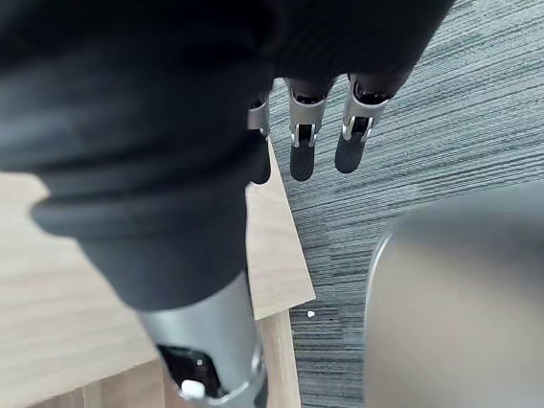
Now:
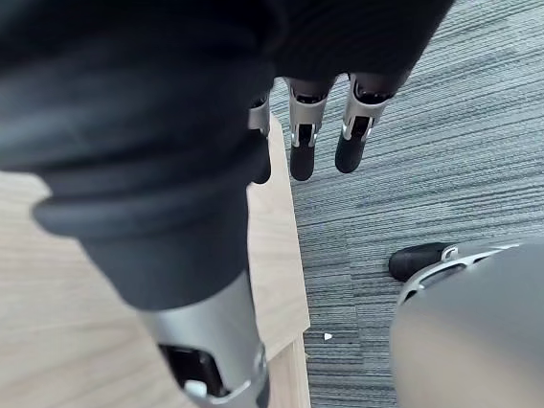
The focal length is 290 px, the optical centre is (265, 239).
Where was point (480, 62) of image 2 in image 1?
[445, 47]
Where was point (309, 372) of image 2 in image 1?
[295, 347]
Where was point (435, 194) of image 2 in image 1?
[405, 177]
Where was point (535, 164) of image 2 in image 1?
[500, 141]
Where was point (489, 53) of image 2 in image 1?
[454, 37]
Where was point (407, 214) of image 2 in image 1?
[379, 196]
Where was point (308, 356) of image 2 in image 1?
[294, 333]
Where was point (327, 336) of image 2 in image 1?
[310, 314]
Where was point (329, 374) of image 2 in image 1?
[313, 348]
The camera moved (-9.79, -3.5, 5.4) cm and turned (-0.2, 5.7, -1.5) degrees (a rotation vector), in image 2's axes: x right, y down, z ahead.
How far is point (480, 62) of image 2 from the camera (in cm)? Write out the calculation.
In image 1: (445, 47)
Lens distortion: small
Corrected for the turn = (445, 47) rotated by (0.2, -5.7, 1.5) degrees = (412, 60)
Parallax in x = 412 - 480 = -68 px
Pixels from centre = 412 - 265 = 147 px
Depth = (focal length * move right - pixels from centre * move ahead) / parallax = (290 * (-9.79) - 147 * 5.4) / (-68) = (-2839.1 - 793.8) / (-68) = -3632.9 / (-68) = 53.4 cm
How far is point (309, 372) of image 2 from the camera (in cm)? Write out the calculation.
In image 1: (295, 347)
Lens distortion: small
Corrected for the turn = (295, 347) rotated by (0.2, -5.7, 1.5) degrees = (263, 346)
Parallax in x = 263 - 309 = -46 px
Pixels from centre = 263 - 265 = -2 px
Depth = (focal length * move right - pixels from centre * move ahead) / parallax = (290 * (-9.79) - (-2) * 5.4) / (-46) = (-2839.1 - (-10.8)) / (-46) = -2828.3 / (-46) = 61.5 cm
